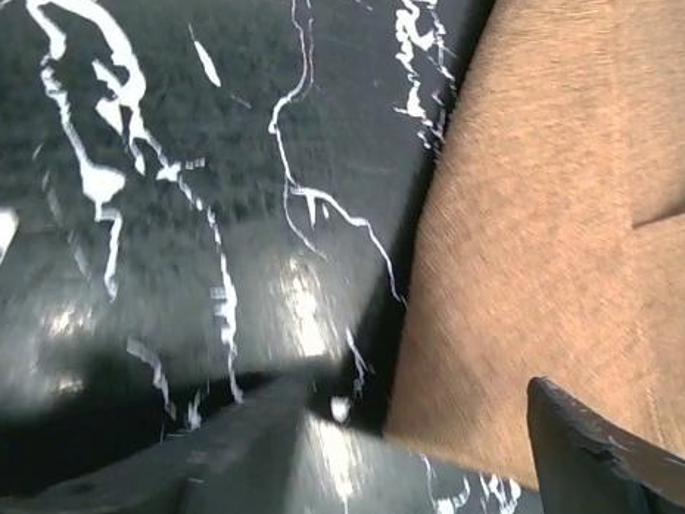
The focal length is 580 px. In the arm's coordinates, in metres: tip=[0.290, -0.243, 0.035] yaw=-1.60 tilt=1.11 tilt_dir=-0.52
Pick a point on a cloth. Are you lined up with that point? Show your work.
Cloth: pixel (595, 215)
Spot straight below the gripper: (355, 385)
Gap right in the image ≈ 0.105 m
Gap up in the image ≈ 0.065 m
Image right, in the arm's axes = (cos(yaw), sin(yaw)) = (cos(-1.60), sin(-1.60)) = (-0.029, -1.000)
Image up, in the arm's axes = (-sin(yaw), cos(yaw)) = (1.000, -0.029)
Move = gap right · image right + gap up · image up = 0.105 · (-0.029, -1.000) + 0.065 · (1.000, -0.029) = (0.062, -0.107) m
Target = tip + move = (0.290, -0.243) + (0.062, -0.107) = (0.352, -0.350) m
Distance to move = √(0.062² + (-0.107)²) = 0.124 m
Lined up (within 0.02 m)? 0.124 ≥ 0.02, so no
